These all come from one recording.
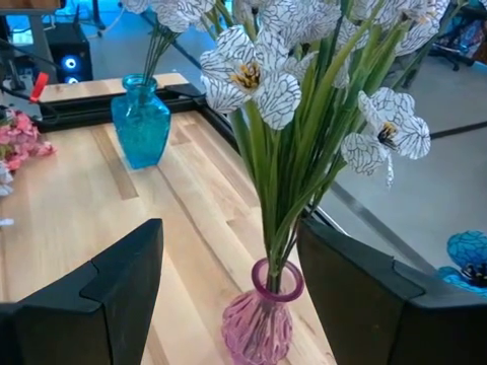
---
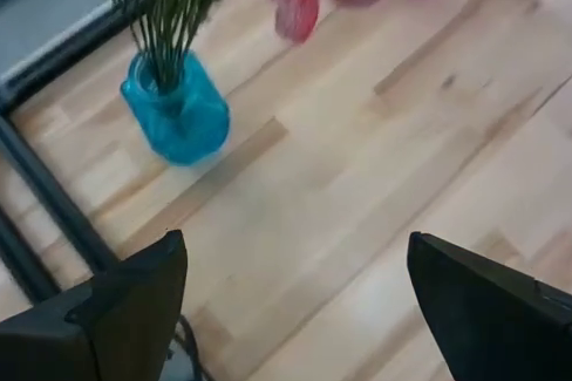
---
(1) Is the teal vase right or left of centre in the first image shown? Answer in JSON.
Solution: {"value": "left"}
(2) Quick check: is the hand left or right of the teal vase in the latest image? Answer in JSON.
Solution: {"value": "right"}
